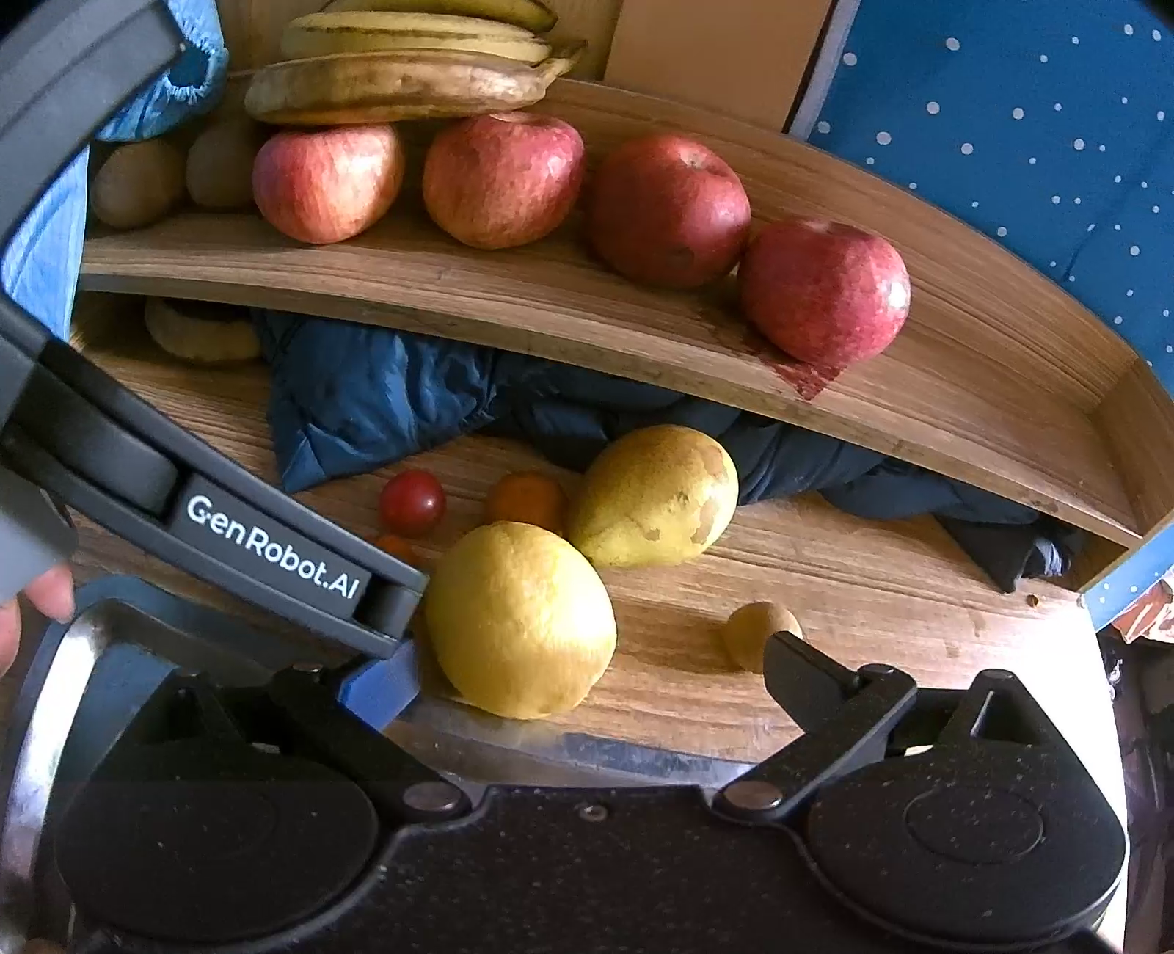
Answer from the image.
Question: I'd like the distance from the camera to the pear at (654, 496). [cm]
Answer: 17.7 centimetres

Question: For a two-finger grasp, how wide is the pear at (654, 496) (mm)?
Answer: 60 millimetres

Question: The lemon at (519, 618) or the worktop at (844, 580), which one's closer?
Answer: the lemon

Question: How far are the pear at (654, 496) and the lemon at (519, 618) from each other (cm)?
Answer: 6.3 centimetres

